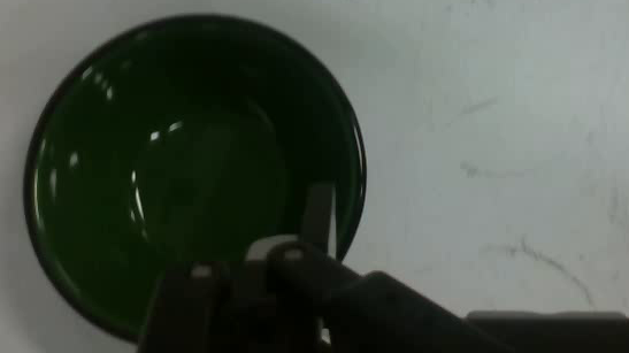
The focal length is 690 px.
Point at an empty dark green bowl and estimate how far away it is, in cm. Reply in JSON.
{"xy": [189, 169], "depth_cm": 37.3}
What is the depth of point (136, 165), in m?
0.368
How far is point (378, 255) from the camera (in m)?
0.377
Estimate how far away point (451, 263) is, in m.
0.380
